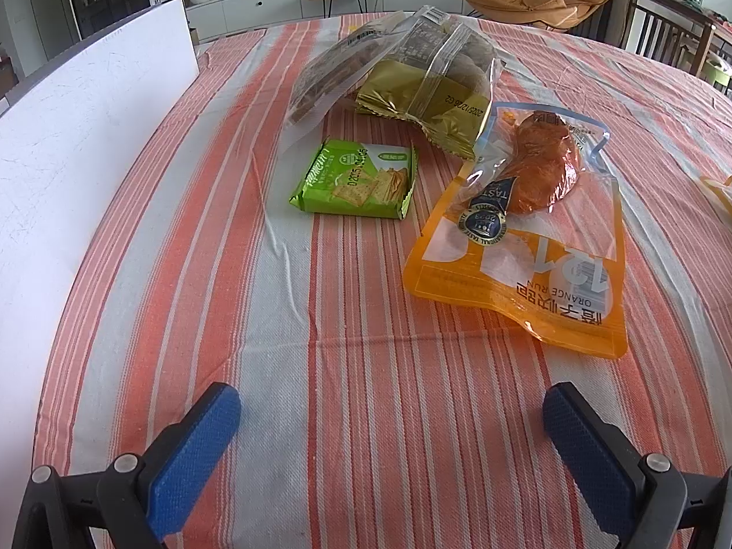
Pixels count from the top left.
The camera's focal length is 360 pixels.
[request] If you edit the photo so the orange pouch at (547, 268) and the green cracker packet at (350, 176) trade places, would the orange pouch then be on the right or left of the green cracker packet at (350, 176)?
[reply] Left.
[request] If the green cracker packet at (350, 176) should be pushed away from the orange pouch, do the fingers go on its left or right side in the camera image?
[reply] Right.
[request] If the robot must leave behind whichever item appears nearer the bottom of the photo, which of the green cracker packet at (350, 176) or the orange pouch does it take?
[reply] The green cracker packet.
